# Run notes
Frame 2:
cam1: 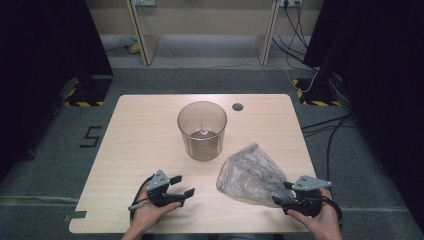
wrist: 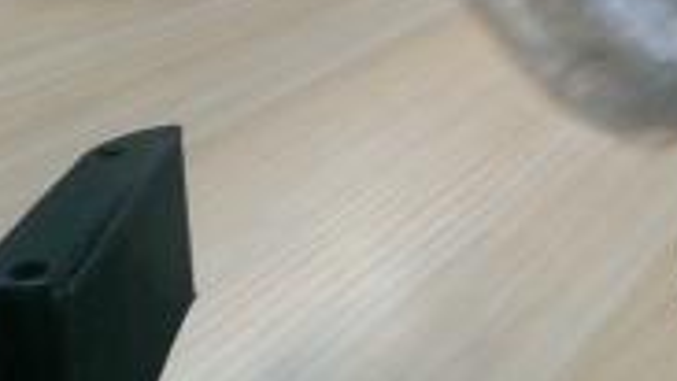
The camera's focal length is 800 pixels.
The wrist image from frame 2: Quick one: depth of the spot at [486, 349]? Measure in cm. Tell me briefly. The estimated depth of the spot at [486, 349] from the camera is 14.8 cm.
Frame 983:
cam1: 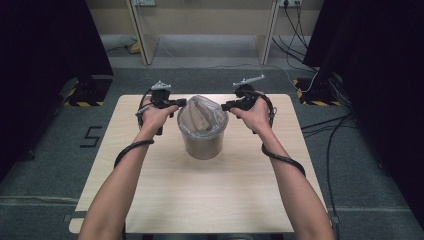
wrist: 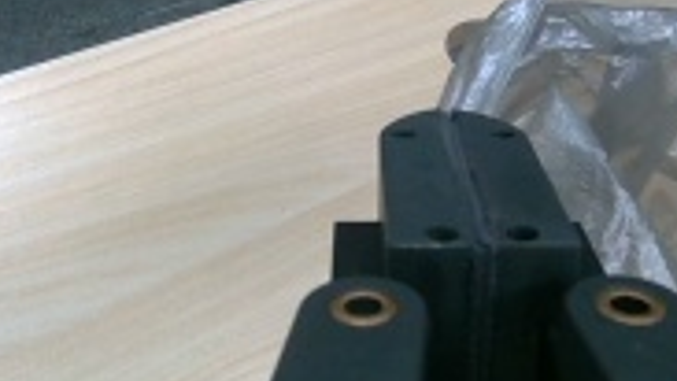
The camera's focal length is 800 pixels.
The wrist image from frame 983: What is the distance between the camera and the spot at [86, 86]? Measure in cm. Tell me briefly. The spot at [86, 86] is at a depth of 34.2 cm.
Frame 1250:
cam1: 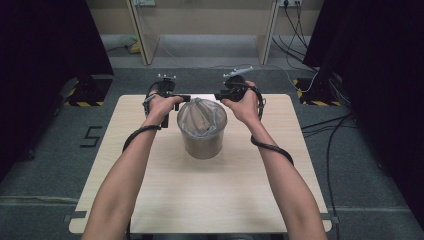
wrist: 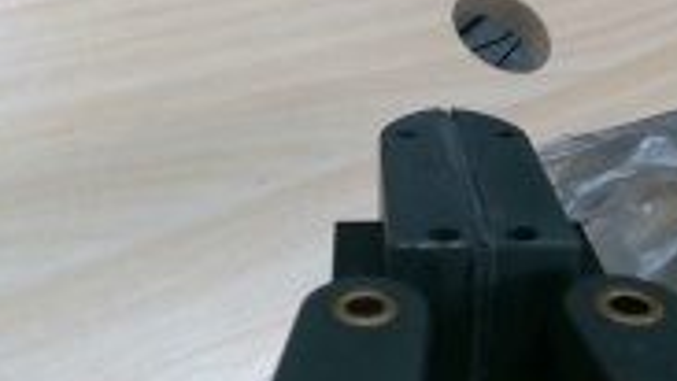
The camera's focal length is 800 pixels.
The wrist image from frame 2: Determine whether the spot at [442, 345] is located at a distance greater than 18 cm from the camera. No
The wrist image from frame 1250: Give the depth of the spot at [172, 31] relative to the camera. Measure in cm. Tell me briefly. The spot at [172, 31] is at a depth of 31.2 cm.
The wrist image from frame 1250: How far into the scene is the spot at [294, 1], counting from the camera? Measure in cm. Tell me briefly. Looking through the camera, the spot at [294, 1] is about 33.7 cm away.
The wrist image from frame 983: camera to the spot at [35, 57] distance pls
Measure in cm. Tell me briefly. The distance from the camera to the spot at [35, 57] is 121.5 cm.
